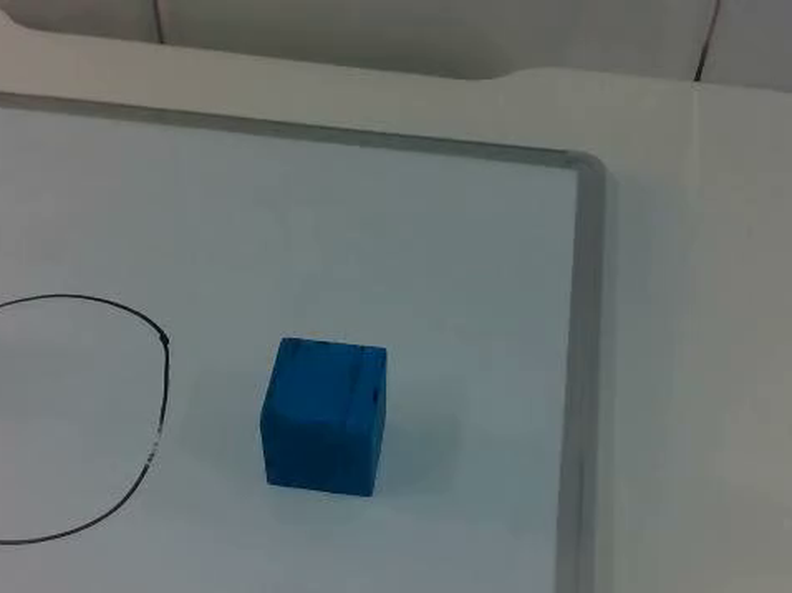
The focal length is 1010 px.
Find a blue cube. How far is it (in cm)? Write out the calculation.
Position in the image: (325, 401)
Opposite edges: (314, 489), (331, 344)
Apparent span = √((331 - 314)² + (489 - 344)²) = 146 px
Actual span ≈ 6.8 cm
Distance from the camera = focal length × actual span / apparent span = 1010 × 6.8 / 146 = 47.0 cm
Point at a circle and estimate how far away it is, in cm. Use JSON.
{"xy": [12, 434], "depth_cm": 49.3}
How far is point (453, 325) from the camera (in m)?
0.54
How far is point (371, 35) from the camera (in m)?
0.74
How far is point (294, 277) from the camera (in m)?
0.57
